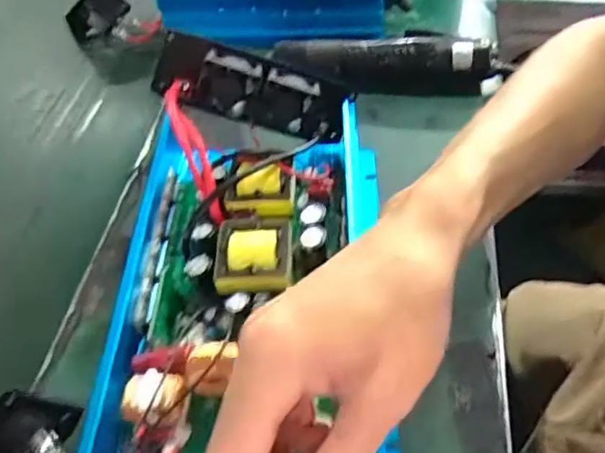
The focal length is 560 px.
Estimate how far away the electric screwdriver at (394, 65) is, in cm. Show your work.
Edges: (281, 63), (508, 63)
Real size across the view ≈ 21.1 cm
Apparent size = 508 - 281 = 227 px
Depth = focal length × real size / apparent size = 560 × 21.1 / 227 = 52.1 cm
